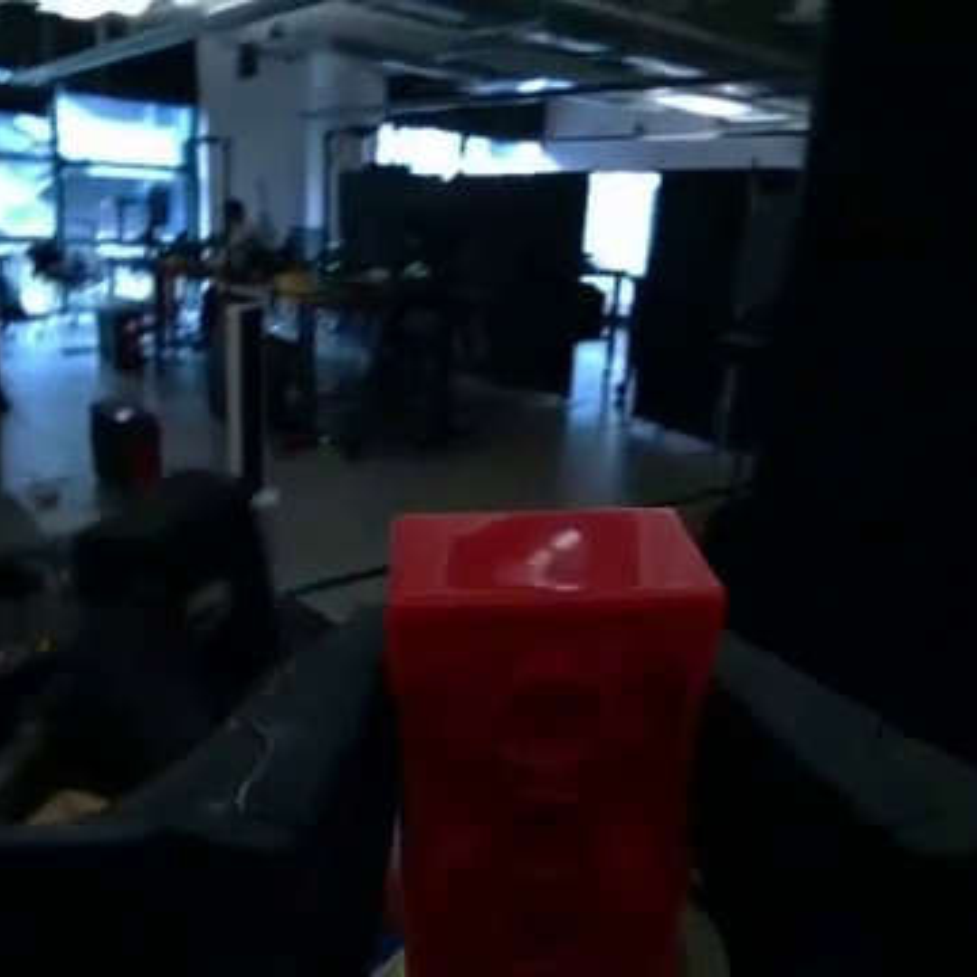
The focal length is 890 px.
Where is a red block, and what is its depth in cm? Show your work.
Pixel: (552, 606)
Endpoints: (405, 743), (690, 743)
Apparent size = 690 - 405 = 285 px
True size ~ 2.9 cm
Depth = focal length * true size / apparent size = 890 * 2.9 / 285 = 9.1 cm
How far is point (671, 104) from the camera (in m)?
5.583
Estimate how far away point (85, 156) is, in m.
5.313
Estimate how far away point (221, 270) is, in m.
5.131
